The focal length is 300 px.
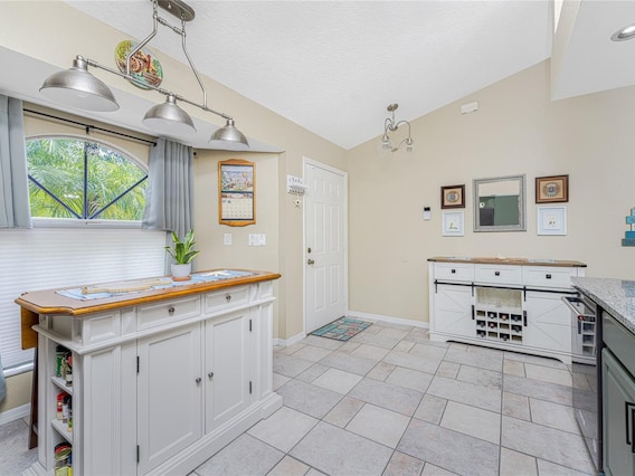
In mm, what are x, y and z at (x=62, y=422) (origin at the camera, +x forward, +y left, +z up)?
(1546, 1275, -927)

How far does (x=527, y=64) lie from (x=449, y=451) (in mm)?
3896

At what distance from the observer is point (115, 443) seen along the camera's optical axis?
4.61 feet

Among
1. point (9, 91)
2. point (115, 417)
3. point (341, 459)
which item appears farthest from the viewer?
point (9, 91)

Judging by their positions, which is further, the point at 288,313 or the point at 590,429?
the point at 288,313

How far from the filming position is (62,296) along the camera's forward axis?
1573mm

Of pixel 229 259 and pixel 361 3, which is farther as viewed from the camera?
pixel 229 259

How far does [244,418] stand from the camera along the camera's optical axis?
199 cm

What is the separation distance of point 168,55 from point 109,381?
2.25 meters

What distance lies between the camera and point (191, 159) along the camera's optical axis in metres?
3.30

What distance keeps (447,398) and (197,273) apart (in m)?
2.24

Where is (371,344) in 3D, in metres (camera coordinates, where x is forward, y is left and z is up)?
(3.46, -0.64, -1.25)

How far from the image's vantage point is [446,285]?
3442 millimetres

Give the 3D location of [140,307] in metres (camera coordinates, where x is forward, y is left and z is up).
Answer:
(1.50, 0.87, -0.34)

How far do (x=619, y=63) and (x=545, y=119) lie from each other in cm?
94

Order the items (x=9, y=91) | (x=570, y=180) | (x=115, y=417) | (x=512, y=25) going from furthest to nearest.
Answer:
(x=570, y=180) → (x=512, y=25) → (x=9, y=91) → (x=115, y=417)

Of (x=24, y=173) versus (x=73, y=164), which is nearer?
(x=24, y=173)

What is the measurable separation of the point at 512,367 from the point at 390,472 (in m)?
1.91

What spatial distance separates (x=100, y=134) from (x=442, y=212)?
379 cm

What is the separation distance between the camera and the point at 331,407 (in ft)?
7.37

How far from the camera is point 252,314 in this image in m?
2.10

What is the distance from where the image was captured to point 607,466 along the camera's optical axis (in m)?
1.38

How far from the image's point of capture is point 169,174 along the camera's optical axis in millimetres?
3064
